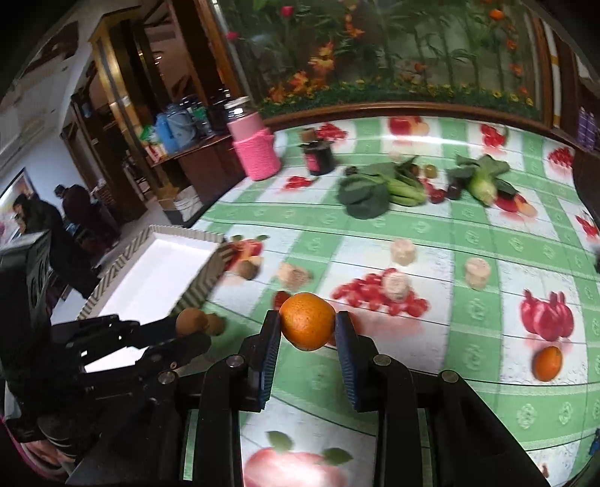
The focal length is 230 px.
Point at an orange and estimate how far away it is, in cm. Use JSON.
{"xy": [307, 317], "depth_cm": 11.3}
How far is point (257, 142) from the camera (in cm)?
41.2
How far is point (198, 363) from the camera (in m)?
0.20
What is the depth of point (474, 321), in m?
0.16
